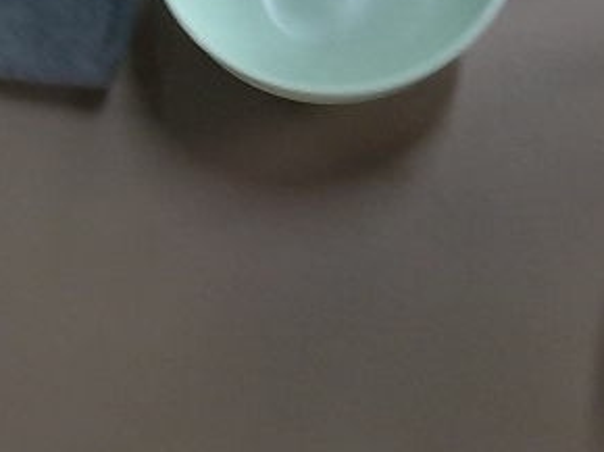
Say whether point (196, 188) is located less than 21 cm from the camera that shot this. no
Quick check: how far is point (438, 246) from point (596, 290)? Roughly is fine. They're about 6 cm apart.
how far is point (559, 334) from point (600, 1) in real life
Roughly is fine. Looks like 14 cm.
